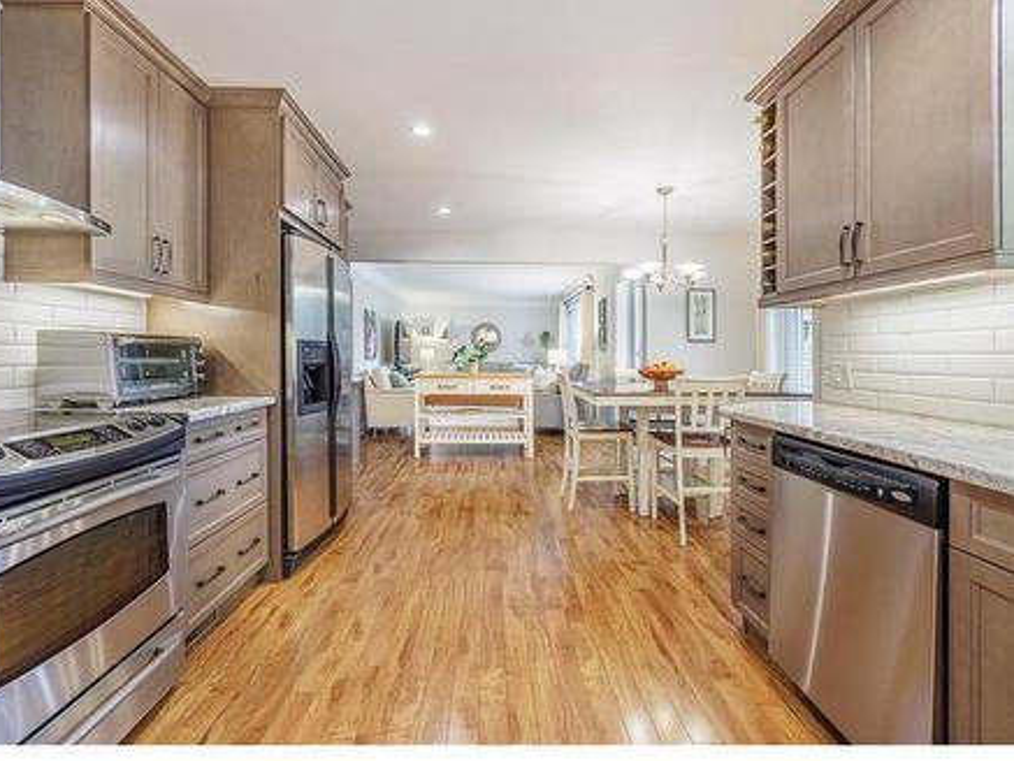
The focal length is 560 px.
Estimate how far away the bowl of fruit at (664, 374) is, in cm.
405.1
